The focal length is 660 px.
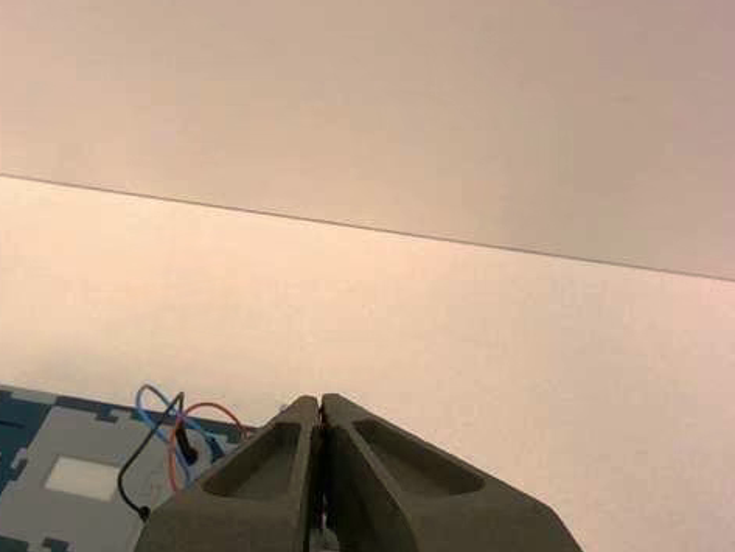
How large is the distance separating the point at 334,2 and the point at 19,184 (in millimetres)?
507

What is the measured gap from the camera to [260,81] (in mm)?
667

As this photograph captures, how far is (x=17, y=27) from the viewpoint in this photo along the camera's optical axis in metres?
0.693

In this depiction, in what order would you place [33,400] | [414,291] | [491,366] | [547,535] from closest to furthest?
[547,535] < [33,400] < [491,366] < [414,291]

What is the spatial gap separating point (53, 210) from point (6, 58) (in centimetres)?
18.3

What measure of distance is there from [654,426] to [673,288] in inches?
6.82

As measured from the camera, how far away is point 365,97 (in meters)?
0.653

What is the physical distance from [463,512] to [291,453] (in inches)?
1.26

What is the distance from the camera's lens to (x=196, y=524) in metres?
0.078

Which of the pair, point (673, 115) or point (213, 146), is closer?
point (673, 115)

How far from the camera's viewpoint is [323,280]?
683mm

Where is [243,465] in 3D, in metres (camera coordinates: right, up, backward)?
(-0.019, -0.029, -0.098)

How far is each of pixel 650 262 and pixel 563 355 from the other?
0.166 meters

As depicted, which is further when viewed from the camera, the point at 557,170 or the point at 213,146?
the point at 213,146

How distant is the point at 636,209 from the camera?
66.7 cm

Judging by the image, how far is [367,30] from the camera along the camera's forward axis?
60.8 cm

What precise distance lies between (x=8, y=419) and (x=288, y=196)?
40.2cm

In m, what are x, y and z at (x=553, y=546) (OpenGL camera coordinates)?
(0.021, -0.030, -0.075)

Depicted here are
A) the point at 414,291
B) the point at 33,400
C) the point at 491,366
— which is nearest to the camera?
the point at 33,400

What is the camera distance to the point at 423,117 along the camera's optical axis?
65.2 centimetres

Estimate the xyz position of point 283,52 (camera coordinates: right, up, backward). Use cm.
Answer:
(-8.2, 21.6, -64.1)

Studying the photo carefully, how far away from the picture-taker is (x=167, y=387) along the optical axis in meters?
0.579
